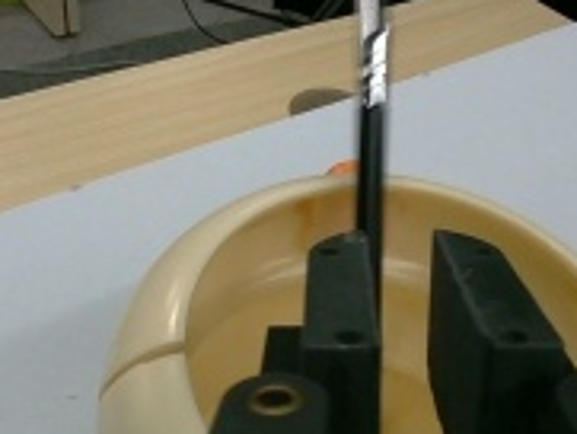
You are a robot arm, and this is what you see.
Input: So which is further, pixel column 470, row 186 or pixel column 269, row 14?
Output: pixel column 269, row 14
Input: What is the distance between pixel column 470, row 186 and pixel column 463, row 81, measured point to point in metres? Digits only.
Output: 0.093
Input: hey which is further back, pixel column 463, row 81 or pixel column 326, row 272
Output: pixel column 463, row 81
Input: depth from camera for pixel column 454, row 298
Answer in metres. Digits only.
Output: 0.086
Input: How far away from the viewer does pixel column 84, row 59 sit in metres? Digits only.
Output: 1.621
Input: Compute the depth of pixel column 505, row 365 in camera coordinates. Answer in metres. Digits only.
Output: 0.072
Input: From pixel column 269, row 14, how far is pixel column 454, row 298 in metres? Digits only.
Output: 1.808
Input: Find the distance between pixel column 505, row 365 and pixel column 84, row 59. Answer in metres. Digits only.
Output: 1.664
